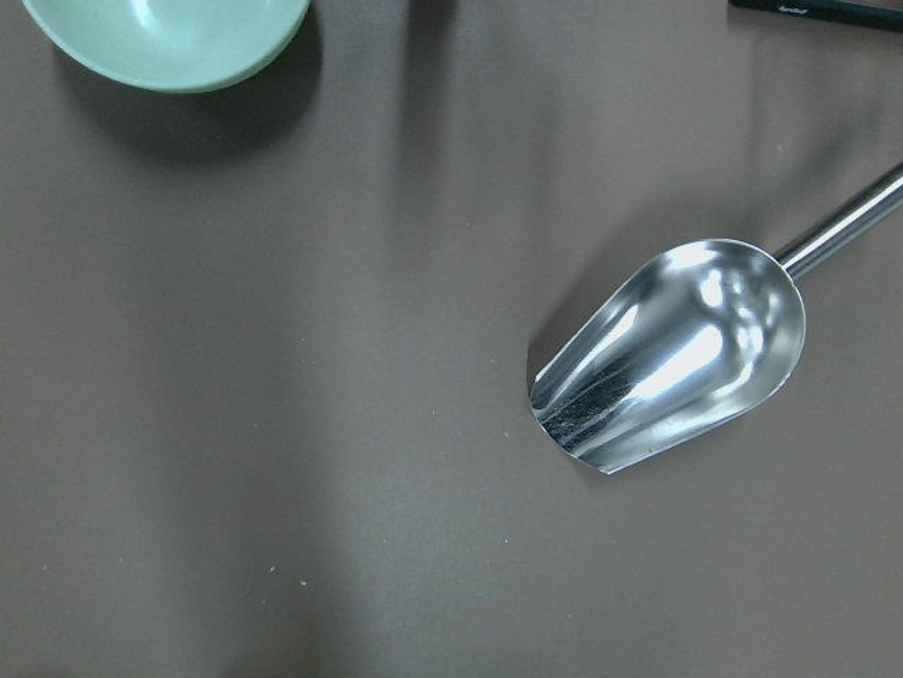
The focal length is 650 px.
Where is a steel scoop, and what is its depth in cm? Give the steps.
Location: (677, 353)
Edge pixels: (694, 242), (769, 393)
Span in the image = √((769 − 694)² + (393 − 242)²) = 169 px
Real span ≈ 9.1 cm
Depth = focal length × real span ÷ span in the image = 650 × 9.1 ÷ 169 = 35.0 cm
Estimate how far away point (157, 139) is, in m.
0.345
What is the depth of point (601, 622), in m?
0.393
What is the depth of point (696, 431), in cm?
36.5
